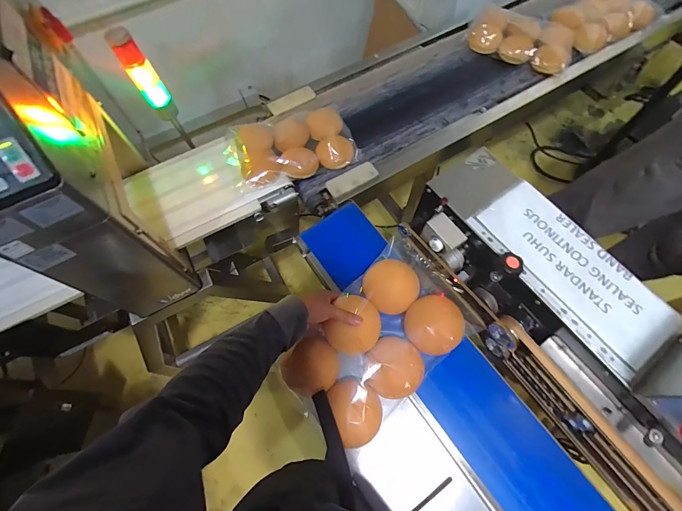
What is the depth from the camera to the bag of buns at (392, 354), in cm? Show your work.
Edge pixels: (430, 261), (299, 396)
Real span across the view ≈ 31.9 cm
Span in the image = √((430 - 299)² + (396 - 261)²) = 188 px
Focal length ≈ 330 px
Depth = focal length · real span / span in the image = 330 · 31.9 / 188 = 56.0 cm
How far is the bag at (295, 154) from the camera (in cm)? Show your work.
Edge pixels: (241, 169), (355, 144)
Real span across the view ≈ 30.9 cm
Span in the image = √((355 - 241)² + (169 - 144)²) = 117 px
Depth = focal length · real span / span in the image = 330 · 30.9 / 117 = 87.2 cm
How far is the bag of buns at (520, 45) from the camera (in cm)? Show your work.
Edge pixels: (469, 27), (571, 54)
Real span across the view ≈ 32.9 cm
Span in the image = √((571 - 469)² + (54 - 27)²) = 106 px
Depth = focal length · real span / span in the image = 330 · 32.9 / 106 = 102.4 cm
